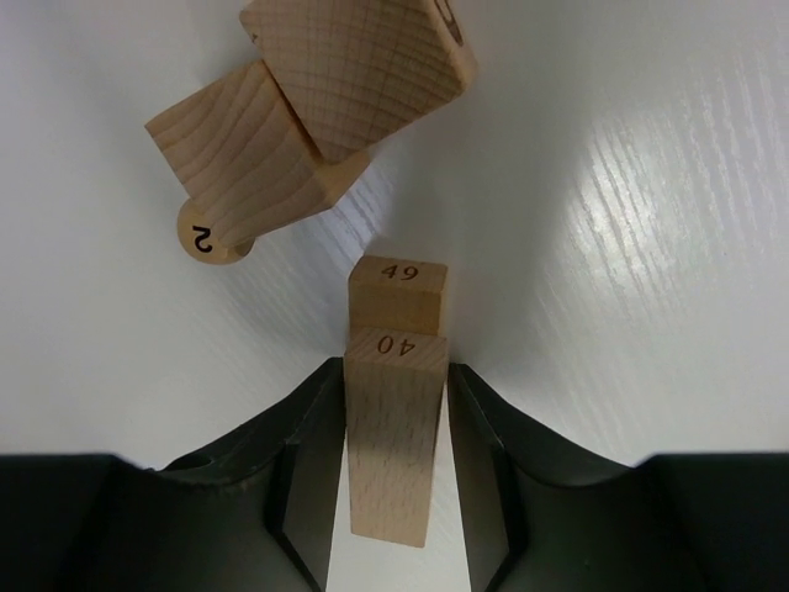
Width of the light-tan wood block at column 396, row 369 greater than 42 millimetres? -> No
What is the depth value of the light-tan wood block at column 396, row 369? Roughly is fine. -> Approximately 12 centimetres
